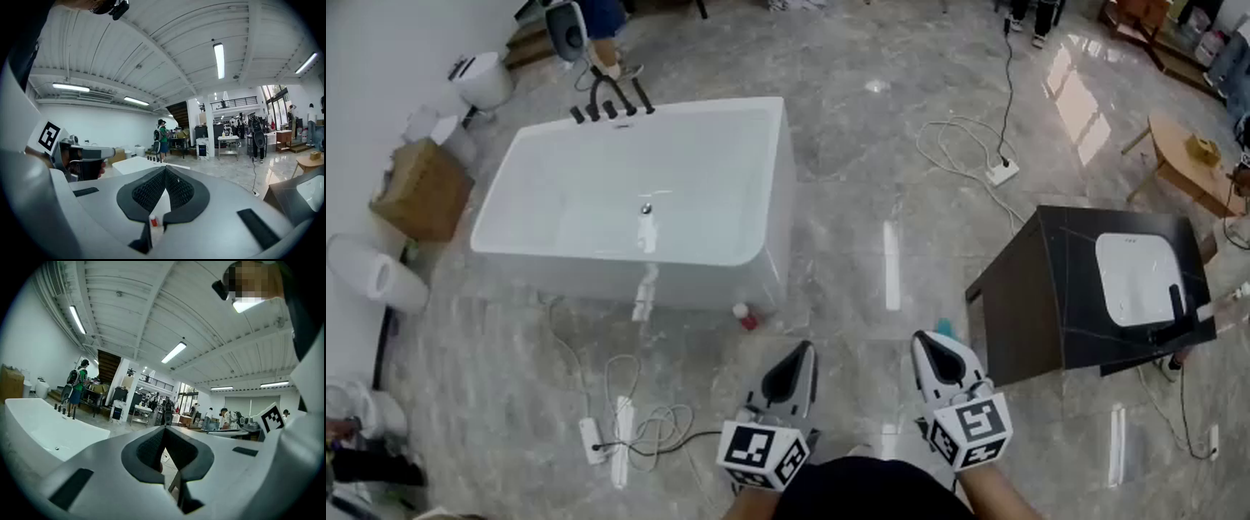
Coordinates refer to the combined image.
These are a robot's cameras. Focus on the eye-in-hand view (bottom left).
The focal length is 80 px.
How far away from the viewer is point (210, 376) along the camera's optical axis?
10.686 feet

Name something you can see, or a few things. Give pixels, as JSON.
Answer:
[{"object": "tub", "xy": [45, 433]}]

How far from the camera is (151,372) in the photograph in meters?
5.41

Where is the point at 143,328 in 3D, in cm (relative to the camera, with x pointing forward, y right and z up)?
(153.7, -50.2, 150.6)

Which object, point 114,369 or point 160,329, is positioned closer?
point 160,329

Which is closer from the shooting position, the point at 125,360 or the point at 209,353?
the point at 209,353

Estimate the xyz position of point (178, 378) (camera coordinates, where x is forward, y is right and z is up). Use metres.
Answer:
(4.136, 0.798, 0.622)

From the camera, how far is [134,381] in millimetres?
3154

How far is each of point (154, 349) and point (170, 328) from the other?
1105mm

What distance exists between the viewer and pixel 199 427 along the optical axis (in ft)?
14.38

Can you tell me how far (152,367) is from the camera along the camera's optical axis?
353.5 centimetres

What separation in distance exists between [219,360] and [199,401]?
4351 millimetres

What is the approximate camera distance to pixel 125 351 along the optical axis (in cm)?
297.7

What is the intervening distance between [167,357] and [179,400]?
14.251 ft

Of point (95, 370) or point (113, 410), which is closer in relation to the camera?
point (113, 410)

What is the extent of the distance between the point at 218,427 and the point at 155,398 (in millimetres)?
4430

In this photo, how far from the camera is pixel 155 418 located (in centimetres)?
383.4

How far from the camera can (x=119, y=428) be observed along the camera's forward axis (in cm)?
208.7
